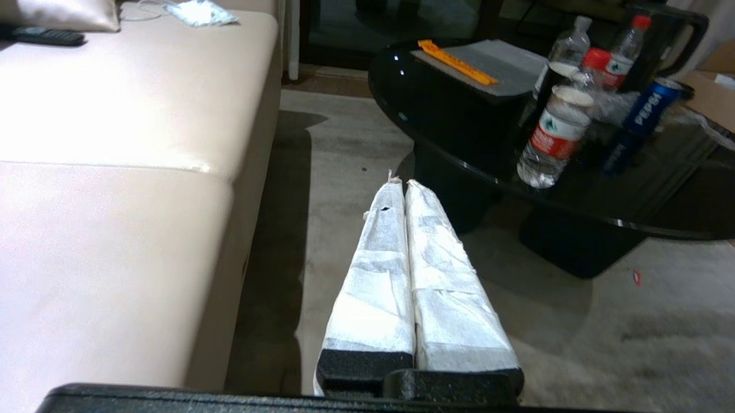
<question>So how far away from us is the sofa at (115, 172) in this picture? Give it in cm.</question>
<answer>~49.8 centimetres</answer>
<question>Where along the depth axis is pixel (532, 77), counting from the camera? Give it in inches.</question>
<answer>~41.1 inches</answer>
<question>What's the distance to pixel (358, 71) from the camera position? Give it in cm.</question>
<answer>~198.4 centimetres</answer>
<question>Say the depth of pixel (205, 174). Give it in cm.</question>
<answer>~53.6 centimetres</answer>
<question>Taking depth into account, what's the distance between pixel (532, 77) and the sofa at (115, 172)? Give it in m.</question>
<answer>~1.029 metres</answer>
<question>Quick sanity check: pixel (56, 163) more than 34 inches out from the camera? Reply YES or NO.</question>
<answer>NO</answer>
